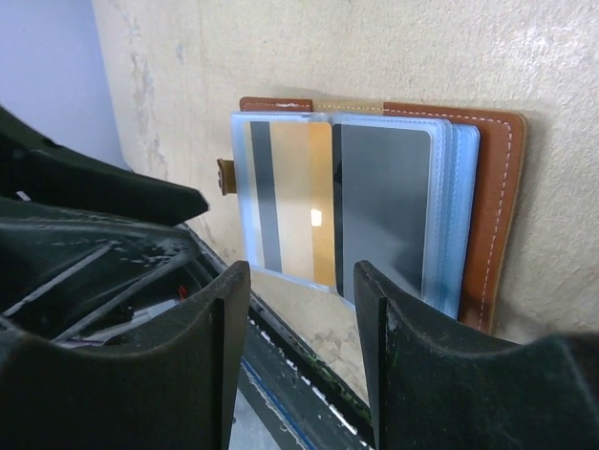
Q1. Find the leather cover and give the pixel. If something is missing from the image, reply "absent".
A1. <491, 209>

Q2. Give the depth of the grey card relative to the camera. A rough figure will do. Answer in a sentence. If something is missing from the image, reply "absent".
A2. The grey card sits about 6 in away.

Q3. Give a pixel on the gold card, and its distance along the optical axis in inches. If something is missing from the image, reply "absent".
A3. <300, 201>, 8 in

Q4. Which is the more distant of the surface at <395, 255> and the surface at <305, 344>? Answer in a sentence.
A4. The surface at <305, 344> is the farther one.

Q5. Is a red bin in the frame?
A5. no

